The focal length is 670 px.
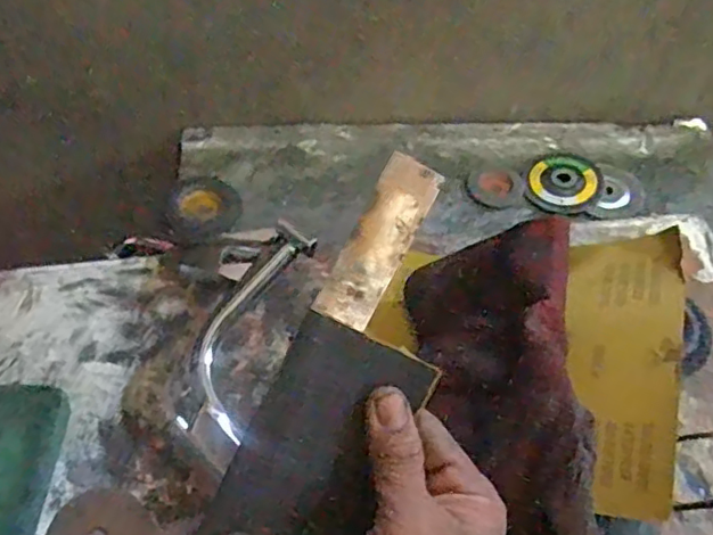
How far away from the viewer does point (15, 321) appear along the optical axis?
24.98 inches

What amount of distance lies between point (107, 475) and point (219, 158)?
377 mm

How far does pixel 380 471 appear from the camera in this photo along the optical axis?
0.28 metres

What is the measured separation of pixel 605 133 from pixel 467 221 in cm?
22.8

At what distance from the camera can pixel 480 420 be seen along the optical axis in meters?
0.48

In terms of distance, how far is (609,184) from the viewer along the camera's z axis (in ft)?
2.52

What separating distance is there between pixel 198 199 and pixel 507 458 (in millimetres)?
433

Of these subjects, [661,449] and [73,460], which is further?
[73,460]

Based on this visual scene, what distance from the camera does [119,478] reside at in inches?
21.57

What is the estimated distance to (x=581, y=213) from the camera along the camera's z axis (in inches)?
29.16

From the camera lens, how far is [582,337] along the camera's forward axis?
530 millimetres

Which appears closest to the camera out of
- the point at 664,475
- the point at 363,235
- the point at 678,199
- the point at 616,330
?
the point at 363,235

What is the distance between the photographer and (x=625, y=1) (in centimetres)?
70.6

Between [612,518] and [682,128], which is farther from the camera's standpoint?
[682,128]

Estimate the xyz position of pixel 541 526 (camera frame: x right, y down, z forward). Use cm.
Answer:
(11.9, 16.6, 43.1)

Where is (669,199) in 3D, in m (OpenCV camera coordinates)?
(0.354, -0.077, 0.760)

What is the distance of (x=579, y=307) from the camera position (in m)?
0.55

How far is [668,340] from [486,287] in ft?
0.46

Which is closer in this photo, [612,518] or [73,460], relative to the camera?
[612,518]

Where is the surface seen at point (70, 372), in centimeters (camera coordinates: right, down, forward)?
(-25.8, 9.5, 60.5)

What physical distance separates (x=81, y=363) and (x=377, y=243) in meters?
0.42

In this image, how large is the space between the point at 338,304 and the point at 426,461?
0.08 metres

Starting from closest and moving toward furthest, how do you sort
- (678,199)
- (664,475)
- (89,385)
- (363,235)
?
(363,235) < (664,475) < (89,385) < (678,199)
